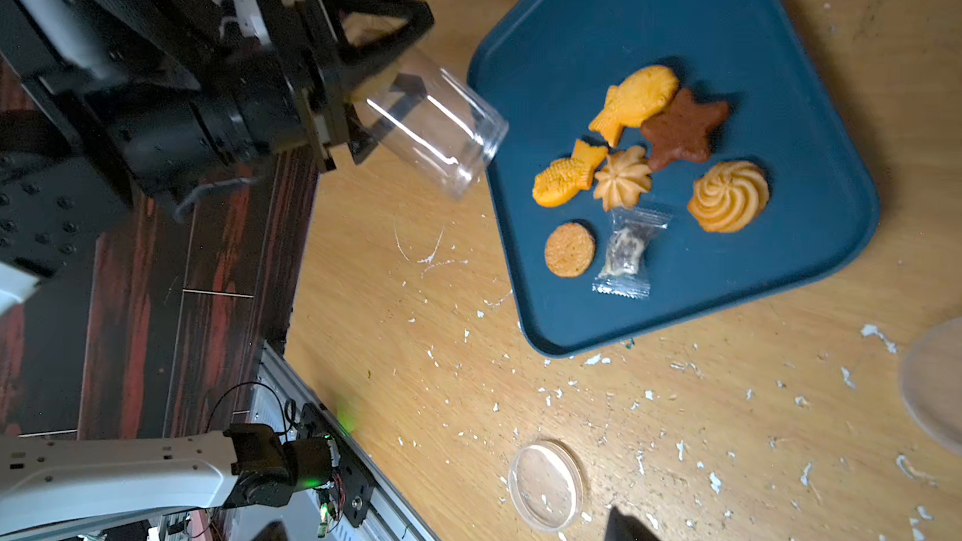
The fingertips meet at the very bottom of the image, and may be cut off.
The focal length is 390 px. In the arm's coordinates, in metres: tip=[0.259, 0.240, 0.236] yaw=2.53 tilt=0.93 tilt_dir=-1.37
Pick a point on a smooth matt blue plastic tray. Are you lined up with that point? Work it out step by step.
Smooth matt blue plastic tray: at (573, 38)
Going straight down, the gripper lands at: (691, 435)
Gap right in the picture: about -0.065 m
Gap up in the picture: about 0.301 m
Picture right, in the arm's axes = (cos(yaw), sin(yaw)) = (cos(2.53), sin(2.53)) = (-0.819, 0.574)
Picture up, in the arm's axes = (-sin(yaw), cos(yaw)) = (-0.574, -0.819)
Move = gap right * picture right + gap up * picture up = -0.065 * (-0.819, 0.574) + 0.301 * (-0.574, -0.819) = (-0.120, -0.284) m
Target = tip + move = (0.259, 0.240) + (-0.120, -0.284) = (0.139, -0.044) m
Length of the move = sqrt((-0.120)^2 + (-0.284)^2) = 0.308 m
Lined up (within 0.02 m)? 0.308 >= 0.02, so no
